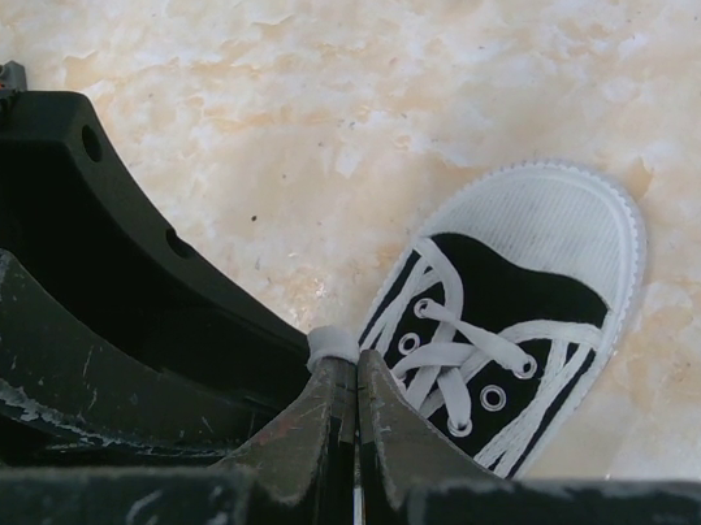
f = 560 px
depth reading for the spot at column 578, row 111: 25.3 cm.
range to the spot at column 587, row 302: 19.5 cm.
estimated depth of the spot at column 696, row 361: 21.3 cm.
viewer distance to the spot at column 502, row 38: 27.4 cm.
